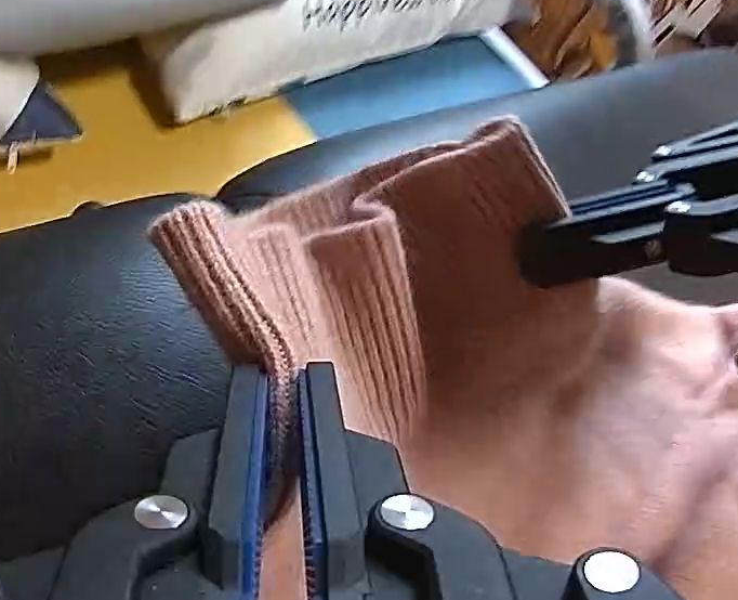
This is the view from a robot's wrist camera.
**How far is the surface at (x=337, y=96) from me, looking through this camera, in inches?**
Roughly 24.0 in from the viewpoint.

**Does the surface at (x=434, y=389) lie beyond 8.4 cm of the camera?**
Yes.

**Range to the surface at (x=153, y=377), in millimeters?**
199 mm or so.

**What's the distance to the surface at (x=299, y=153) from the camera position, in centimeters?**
Its depth is about 28.5 cm.

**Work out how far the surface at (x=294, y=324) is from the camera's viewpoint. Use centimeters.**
The depth is 15.7 cm.

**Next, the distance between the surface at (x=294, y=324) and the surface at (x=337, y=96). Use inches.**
Approximately 19.4 in.

